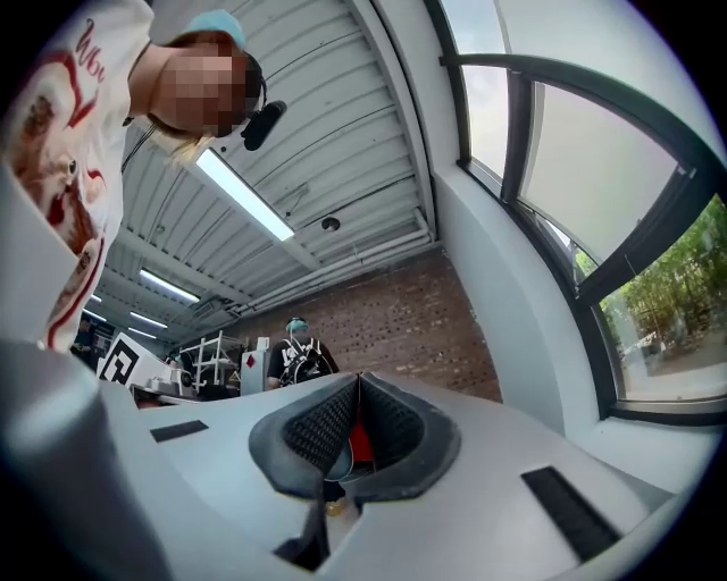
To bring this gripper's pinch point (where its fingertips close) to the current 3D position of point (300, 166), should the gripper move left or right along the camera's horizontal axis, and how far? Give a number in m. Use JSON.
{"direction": "left", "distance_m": 0.632}

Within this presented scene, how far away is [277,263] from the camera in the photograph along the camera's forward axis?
2.69 metres

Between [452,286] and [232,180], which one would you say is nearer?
[232,180]

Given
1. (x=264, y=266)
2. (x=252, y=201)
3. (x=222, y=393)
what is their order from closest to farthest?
1. (x=252, y=201)
2. (x=222, y=393)
3. (x=264, y=266)

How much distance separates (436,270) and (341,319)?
154.3 cm

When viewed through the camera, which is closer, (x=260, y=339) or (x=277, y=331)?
(x=260, y=339)

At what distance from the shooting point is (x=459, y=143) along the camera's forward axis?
123.0 cm

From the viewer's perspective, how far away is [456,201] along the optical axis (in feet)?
4.33

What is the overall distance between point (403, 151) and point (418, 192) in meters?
0.59

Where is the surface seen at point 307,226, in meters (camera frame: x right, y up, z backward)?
(-0.738, 0.818, -2.208)

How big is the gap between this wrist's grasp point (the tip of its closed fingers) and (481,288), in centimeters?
177.2

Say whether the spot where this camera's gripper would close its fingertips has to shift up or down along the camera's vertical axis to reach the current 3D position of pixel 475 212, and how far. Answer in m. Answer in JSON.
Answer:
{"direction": "up", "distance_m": 0.613}

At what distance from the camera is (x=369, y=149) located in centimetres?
150.9

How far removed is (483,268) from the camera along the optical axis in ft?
4.17

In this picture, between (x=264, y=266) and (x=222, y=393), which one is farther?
(x=264, y=266)

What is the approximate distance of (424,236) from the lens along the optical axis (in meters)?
2.17

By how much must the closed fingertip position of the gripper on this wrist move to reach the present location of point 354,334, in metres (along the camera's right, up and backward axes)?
(-0.086, -0.610, -2.226)

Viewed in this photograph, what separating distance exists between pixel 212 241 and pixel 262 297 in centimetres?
127.5

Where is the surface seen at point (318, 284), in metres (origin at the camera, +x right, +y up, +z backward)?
(-0.708, 0.037, -2.777)

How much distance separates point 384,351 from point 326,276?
139.3cm

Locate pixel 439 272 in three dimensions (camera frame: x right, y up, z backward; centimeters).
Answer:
(106.6, 18.8, -224.7)

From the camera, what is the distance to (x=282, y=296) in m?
2.89

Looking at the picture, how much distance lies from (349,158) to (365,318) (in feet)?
6.50

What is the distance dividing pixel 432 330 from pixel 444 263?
96.7 cm

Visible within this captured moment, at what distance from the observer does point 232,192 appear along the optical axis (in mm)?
1269

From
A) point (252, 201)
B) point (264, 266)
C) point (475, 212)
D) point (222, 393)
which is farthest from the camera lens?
point (264, 266)

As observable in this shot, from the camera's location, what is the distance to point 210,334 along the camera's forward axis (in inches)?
147.31
